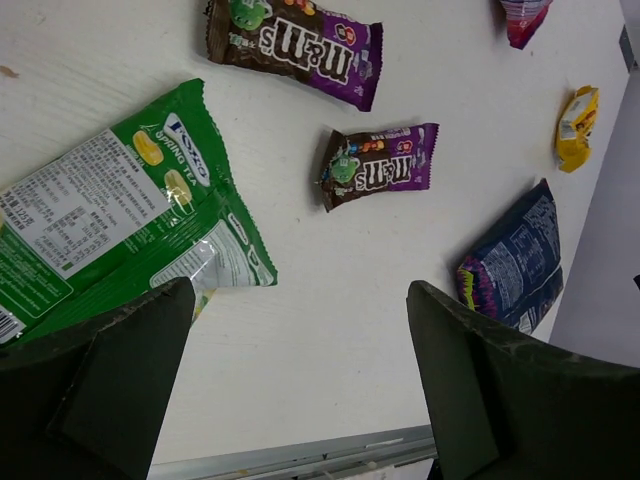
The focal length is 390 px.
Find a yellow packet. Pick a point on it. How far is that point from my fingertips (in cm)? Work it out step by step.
Where the fingertips would meet: at (298, 288), depth ≈ 14.9 cm
Yellow packet: at (576, 125), depth ≈ 55.4 cm
Forward = object depth − fingertip depth = 55.4 − 14.9 = 40.5 cm
Right of the fingertips ≈ 38.2 cm
Down from the fingertips ≈ -18.6 cm
Total distance = √(forward² + right² + down²) = √(40.5² + 38.2² + (-18.6)²) = 58.7 cm
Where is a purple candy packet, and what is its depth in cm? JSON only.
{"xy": [294, 39], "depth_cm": 24.3}
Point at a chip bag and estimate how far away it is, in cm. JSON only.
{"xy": [136, 210], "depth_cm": 19.4}
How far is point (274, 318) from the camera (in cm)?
30.4
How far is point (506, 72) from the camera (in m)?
0.449
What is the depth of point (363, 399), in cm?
40.0
